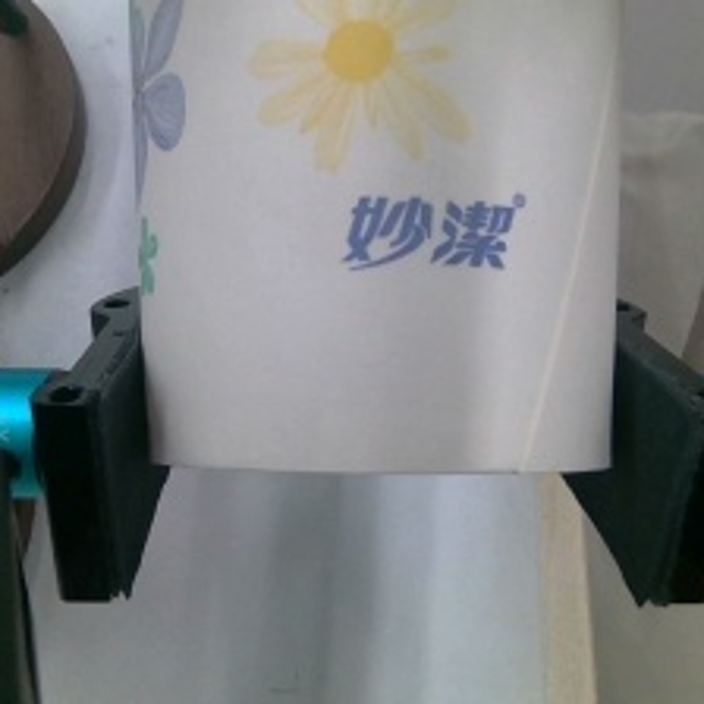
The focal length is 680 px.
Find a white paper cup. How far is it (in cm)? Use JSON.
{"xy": [378, 86], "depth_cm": 5.4}
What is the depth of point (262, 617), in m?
0.163
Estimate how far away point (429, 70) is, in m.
0.054
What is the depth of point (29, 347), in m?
0.180
